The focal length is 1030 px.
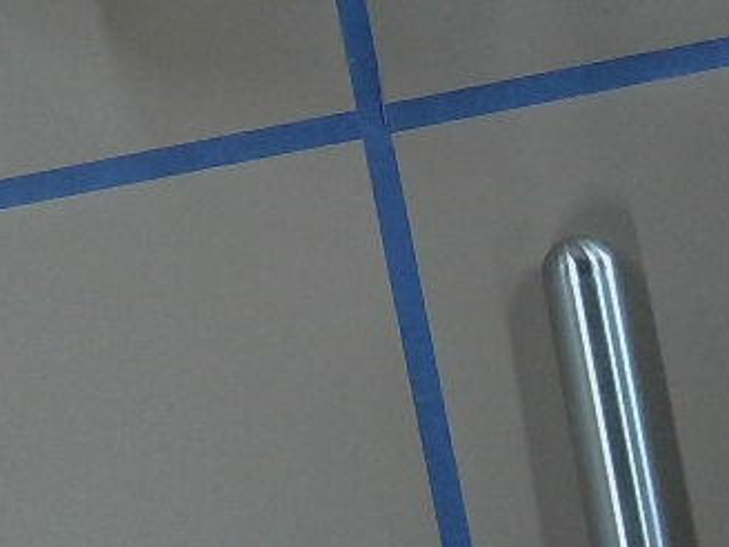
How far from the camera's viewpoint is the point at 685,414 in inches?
13.57

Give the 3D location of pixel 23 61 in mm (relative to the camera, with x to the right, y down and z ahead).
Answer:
(-114, -71, 340)

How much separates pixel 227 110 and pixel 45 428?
0.12m

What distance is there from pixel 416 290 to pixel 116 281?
10.0cm

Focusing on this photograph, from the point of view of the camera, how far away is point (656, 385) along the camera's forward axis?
0.34 metres

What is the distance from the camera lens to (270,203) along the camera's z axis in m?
0.34

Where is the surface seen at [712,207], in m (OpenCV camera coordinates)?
(0.114, -0.022, 0.344)

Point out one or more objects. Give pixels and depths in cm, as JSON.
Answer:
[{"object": "steel muddler", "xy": [632, 519], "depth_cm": 33.0}]

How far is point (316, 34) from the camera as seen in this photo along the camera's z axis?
0.34 metres

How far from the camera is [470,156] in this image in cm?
34.2

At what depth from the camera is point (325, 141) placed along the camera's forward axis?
0.34 m

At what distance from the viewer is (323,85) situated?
34.1cm

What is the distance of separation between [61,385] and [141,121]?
92 millimetres

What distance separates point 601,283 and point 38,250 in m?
0.18

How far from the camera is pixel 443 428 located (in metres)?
0.34
